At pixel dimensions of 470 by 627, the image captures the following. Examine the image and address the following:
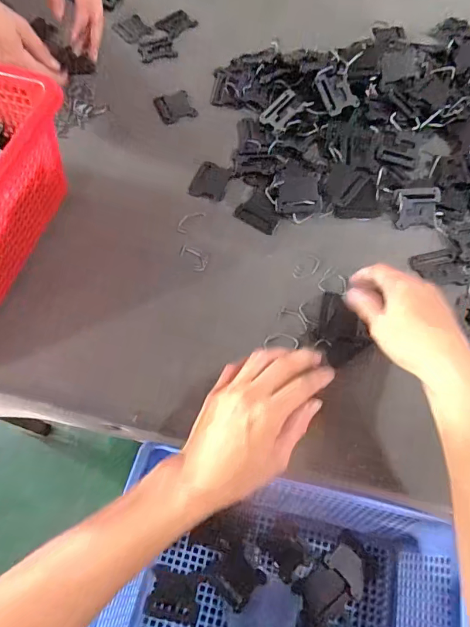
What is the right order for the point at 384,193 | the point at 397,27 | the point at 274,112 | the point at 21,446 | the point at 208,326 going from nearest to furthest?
the point at 208,326 < the point at 384,193 < the point at 274,112 < the point at 397,27 < the point at 21,446

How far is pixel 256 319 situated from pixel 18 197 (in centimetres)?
24.8

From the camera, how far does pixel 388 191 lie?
482 millimetres

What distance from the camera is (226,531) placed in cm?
45.3

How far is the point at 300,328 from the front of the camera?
420mm

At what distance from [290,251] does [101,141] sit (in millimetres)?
281

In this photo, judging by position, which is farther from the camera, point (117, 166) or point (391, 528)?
point (117, 166)

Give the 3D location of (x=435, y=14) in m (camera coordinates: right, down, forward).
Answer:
(0.301, -0.449, 0.638)

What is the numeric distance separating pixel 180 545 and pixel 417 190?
46.2 centimetres

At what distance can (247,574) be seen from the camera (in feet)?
1.437

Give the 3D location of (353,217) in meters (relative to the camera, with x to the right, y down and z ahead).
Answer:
(0.132, -0.108, 0.474)

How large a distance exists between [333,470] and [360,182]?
310 millimetres

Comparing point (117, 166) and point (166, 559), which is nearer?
point (166, 559)

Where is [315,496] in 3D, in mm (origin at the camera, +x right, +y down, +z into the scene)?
(88, 198, 462)

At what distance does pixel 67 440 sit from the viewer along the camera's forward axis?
101.9 centimetres

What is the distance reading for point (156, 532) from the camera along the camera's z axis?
291 mm

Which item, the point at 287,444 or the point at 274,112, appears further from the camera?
the point at 274,112

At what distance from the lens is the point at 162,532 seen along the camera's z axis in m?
0.292

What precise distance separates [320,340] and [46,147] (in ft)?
1.055

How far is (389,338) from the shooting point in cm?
33.1

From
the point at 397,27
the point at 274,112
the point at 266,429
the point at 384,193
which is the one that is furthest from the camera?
the point at 397,27

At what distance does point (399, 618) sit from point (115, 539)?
1.024 feet

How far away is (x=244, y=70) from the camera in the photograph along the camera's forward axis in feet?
1.887
